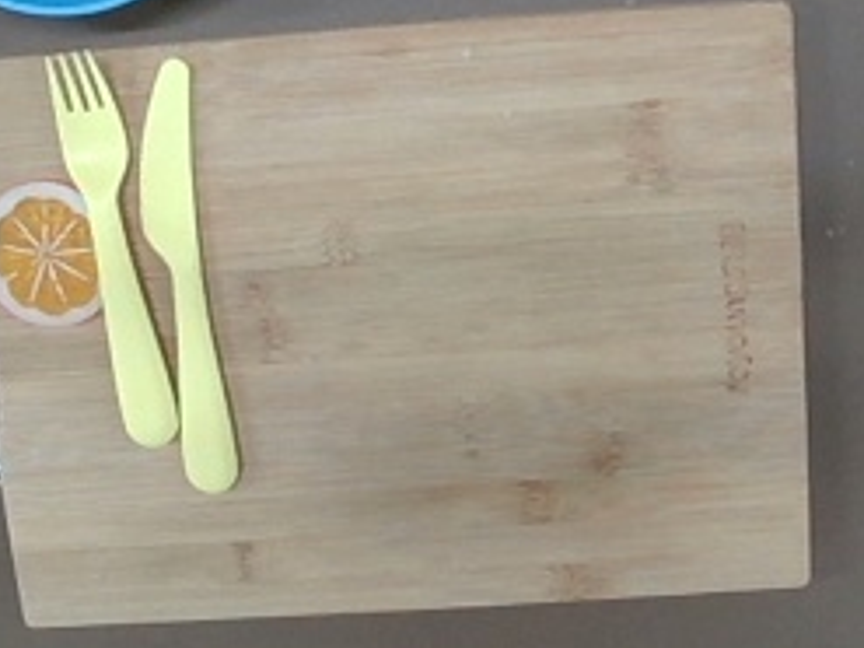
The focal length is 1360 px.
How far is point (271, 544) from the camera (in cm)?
55.4
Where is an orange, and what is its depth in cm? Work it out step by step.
Location: (36, 236)
Edges: (38, 183), (38, 324)
Size in pixels = 324 - 183 = 141 px
Actual size ≈ 5.6 cm
Depth = focal length × actual size / size in pixels = 1360 × 5.6 / 141 = 54.0 cm
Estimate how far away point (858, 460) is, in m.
0.55
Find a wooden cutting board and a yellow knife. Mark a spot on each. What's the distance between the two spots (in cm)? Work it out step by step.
Wooden cutting board: at (501, 246), depth ≈ 52.6 cm
Yellow knife: at (166, 141), depth ≈ 52.0 cm
Gap in the image plane ≈ 13.5 cm
Depth gap = 52.6 - 52.0 = 0.6 cm
Total distance = √(gap in the image plane² + depth gap²) = √(13.5² + 0.6²) = 13.5 cm
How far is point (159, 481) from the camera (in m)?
0.55
